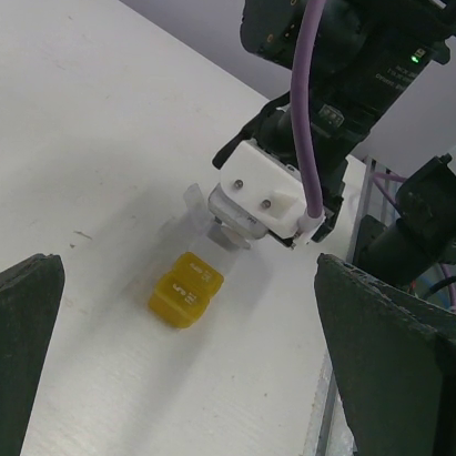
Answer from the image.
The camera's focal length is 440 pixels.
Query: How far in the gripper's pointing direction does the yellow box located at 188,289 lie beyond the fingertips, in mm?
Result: 88
